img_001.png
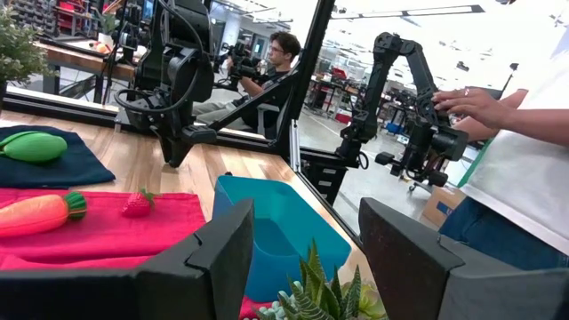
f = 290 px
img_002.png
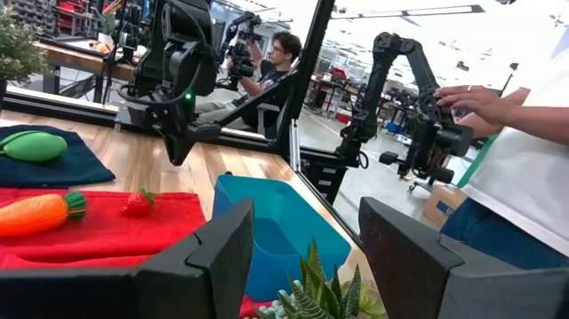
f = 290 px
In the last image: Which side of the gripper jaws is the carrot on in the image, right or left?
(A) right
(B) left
B
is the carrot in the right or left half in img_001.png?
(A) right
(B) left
B
